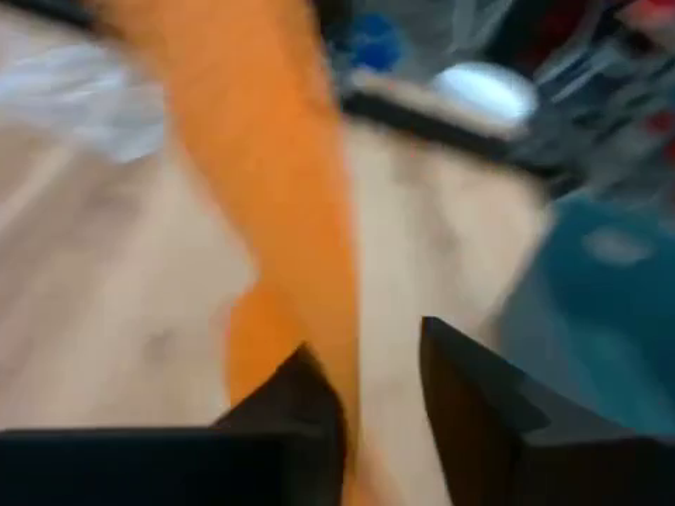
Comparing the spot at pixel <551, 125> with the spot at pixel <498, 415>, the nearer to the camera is the spot at pixel <498, 415>.
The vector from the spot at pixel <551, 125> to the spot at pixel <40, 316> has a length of 369 cm.
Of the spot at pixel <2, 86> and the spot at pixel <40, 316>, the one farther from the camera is the spot at pixel <2, 86>.
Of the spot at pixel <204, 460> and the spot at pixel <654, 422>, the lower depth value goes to the spot at pixel <204, 460>.
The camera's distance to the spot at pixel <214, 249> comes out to 34 cm.
